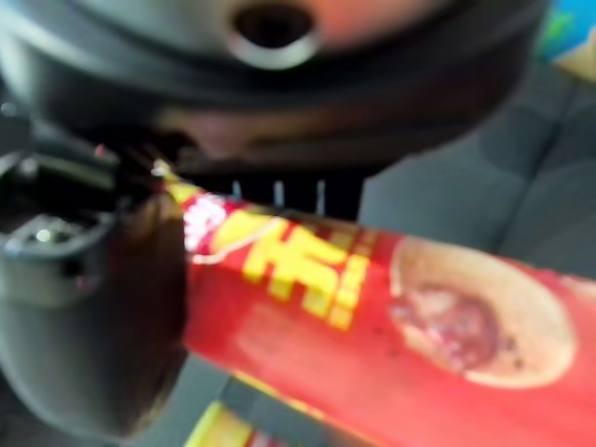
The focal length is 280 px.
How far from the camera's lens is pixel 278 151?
60 mm

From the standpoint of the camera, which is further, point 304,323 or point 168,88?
point 304,323

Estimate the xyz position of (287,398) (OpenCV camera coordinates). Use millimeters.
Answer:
(-3, 47, 80)

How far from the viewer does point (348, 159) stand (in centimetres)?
6.6

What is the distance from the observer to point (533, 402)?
0.207 feet

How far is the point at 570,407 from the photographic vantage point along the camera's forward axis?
0.061 m

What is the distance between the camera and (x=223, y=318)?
3.17 inches

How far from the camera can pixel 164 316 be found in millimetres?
75

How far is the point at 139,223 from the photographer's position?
0.060 meters

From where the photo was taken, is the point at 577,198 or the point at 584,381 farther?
the point at 577,198

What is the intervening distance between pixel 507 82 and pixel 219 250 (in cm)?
7.8

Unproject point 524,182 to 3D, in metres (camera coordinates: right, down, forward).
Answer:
(0.241, -0.053, 0.297)

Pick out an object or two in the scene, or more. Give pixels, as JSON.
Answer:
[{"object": "red tube", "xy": [391, 318]}]

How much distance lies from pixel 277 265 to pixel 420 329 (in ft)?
0.132

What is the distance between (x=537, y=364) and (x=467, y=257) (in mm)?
28

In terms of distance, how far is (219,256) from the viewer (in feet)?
0.268

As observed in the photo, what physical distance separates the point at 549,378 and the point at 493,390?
0.041 feet
